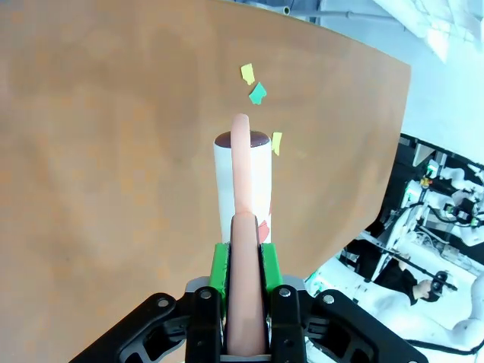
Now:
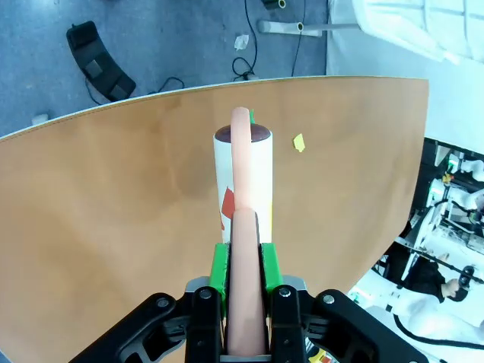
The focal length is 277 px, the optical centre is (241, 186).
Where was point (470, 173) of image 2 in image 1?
[449, 181]
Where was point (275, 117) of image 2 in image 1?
[220, 39]
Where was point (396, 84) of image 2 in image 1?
[372, 54]
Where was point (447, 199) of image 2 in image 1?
[423, 202]
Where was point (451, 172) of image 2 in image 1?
[430, 177]
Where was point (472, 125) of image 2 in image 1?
[454, 125]
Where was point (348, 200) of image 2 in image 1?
[309, 163]
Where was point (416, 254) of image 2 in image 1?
[388, 255]
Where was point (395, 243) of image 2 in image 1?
[365, 241]
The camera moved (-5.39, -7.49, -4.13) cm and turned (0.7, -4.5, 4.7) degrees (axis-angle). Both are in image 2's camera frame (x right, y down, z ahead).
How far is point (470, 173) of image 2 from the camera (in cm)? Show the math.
In image 1: (449, 181)
Lens distortion: too large to triangulate
Depth by eye ≈ 186.3 cm
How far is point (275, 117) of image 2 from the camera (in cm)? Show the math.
In image 1: (220, 39)
Lens distortion: too large to triangulate
Depth by eye ≈ 31.8 cm
